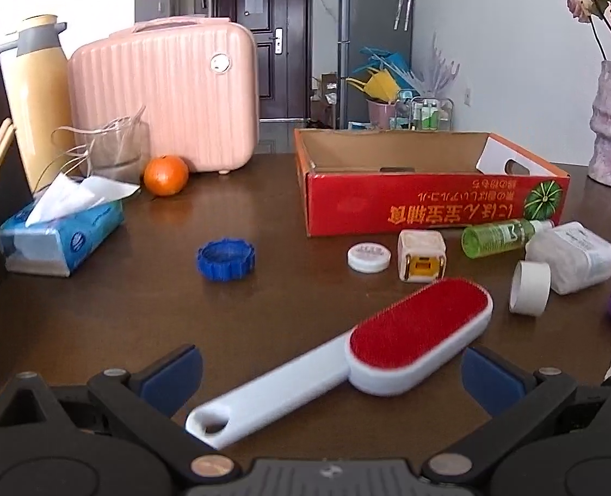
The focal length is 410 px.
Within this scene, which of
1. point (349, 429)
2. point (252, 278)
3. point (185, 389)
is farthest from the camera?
point (252, 278)

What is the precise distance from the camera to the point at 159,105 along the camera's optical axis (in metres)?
0.560

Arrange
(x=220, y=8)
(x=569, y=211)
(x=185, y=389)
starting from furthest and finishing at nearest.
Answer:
(x=220, y=8)
(x=569, y=211)
(x=185, y=389)

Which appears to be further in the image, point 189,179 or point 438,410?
point 189,179

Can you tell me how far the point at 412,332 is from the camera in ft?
0.839

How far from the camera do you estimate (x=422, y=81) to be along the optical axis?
2592 millimetres

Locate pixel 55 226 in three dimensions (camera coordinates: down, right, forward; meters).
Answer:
(-0.021, -0.251, 0.352)

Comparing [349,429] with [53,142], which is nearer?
[349,429]

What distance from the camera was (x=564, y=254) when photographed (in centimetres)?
31.9

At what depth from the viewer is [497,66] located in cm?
150.5

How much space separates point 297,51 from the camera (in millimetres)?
4377

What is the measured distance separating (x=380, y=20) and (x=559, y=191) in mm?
2853

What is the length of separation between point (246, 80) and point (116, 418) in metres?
0.561

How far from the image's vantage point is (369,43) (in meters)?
2.818

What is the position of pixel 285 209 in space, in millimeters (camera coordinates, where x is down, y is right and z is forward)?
(-47, -24, 504)

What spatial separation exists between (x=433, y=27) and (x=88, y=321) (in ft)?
8.686

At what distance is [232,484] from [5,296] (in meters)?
0.413

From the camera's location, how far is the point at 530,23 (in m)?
1.180

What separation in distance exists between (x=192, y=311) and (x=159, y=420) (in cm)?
26.1

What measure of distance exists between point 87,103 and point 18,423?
23.98 inches

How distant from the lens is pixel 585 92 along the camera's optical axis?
0.948m

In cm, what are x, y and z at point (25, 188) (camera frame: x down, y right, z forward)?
(-7.8, -37.3, 44.2)

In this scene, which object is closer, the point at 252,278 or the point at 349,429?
the point at 349,429
